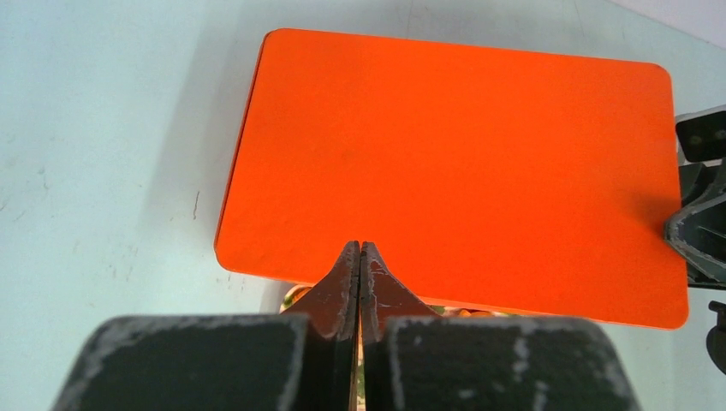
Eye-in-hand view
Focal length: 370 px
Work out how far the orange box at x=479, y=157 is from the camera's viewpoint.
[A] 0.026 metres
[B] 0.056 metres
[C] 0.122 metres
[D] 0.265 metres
D

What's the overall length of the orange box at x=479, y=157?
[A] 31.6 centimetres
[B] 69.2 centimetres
A

